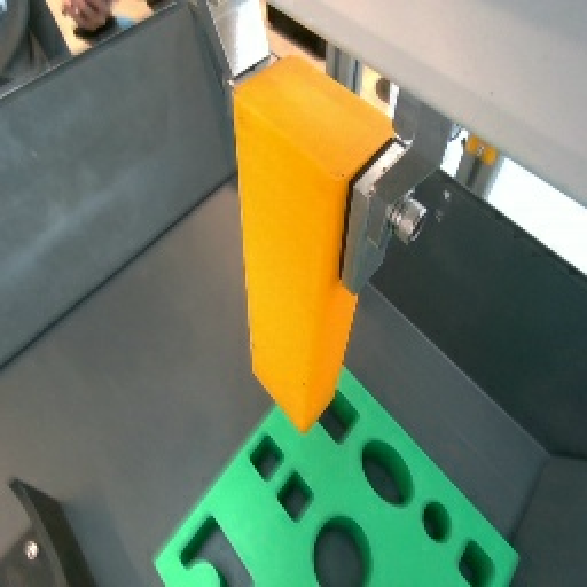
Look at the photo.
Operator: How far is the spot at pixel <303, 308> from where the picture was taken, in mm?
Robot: 149 mm
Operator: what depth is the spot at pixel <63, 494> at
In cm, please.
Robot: 38.9 cm
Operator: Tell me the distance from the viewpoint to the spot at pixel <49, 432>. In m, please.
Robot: 0.419 m
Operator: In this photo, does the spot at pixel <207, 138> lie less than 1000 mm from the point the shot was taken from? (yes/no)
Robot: yes
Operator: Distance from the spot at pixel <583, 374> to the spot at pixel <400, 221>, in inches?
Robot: 14.2 in
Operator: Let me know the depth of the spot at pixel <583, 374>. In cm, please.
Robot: 34.6 cm
